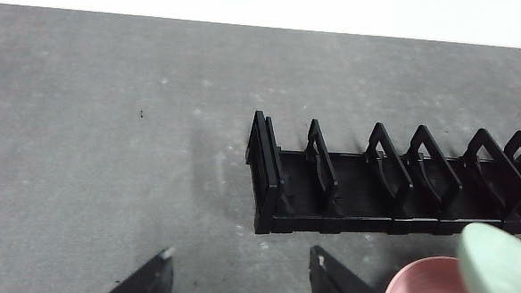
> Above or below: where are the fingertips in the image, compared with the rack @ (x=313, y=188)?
below
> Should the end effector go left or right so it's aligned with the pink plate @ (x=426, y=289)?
right
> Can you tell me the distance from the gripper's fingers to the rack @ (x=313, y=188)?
37.4 cm
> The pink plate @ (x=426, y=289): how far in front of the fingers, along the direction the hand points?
23.7 cm
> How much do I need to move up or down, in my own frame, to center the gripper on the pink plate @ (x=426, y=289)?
down by 19.4 cm
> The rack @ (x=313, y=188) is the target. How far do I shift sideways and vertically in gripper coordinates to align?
right by 8.5 cm; down by 12.9 cm
